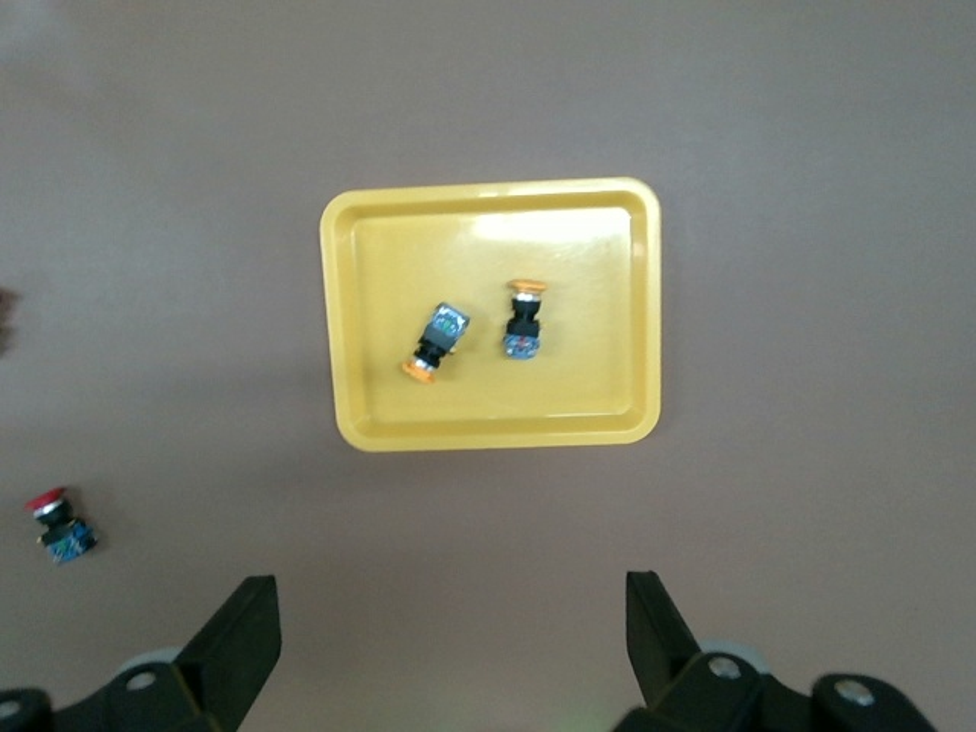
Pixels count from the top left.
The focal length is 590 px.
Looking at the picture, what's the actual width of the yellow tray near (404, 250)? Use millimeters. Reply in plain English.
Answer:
The yellow tray near (404, 250) is roughly 331 mm across.
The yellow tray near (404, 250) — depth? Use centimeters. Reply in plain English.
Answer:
Looking through the camera, the yellow tray near (404, 250) is about 60.9 cm away.
